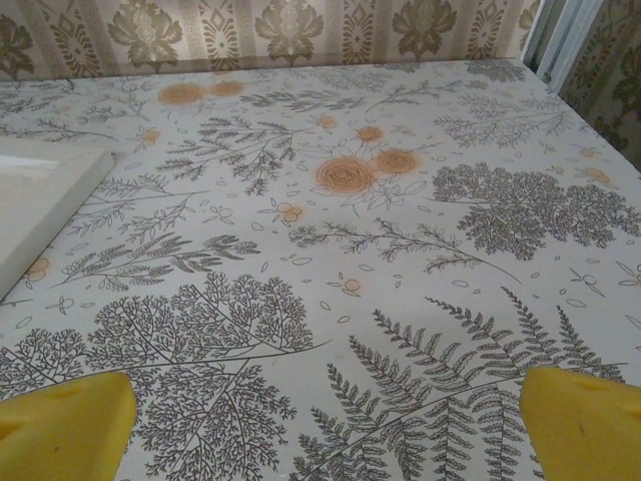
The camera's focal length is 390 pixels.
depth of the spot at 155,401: 17 cm
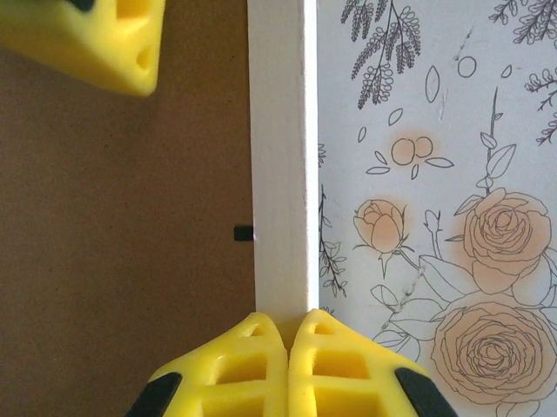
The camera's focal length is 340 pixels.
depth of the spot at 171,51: 10 cm
